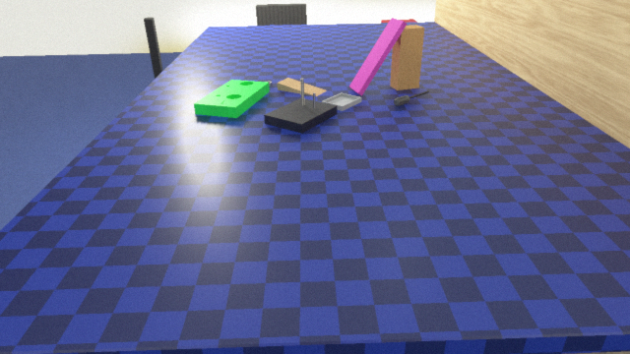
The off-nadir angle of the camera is 62°.
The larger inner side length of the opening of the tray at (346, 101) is 7.7 centimetres.
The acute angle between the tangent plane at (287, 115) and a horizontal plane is 2°.
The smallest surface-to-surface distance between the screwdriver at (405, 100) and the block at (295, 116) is 15.0 centimetres.
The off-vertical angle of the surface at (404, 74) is 0°.
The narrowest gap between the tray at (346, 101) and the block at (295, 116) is 2.5 centimetres.
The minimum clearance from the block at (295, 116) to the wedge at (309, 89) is 8.5 centimetres.
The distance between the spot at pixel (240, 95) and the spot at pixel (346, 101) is 26.5 centimetres.
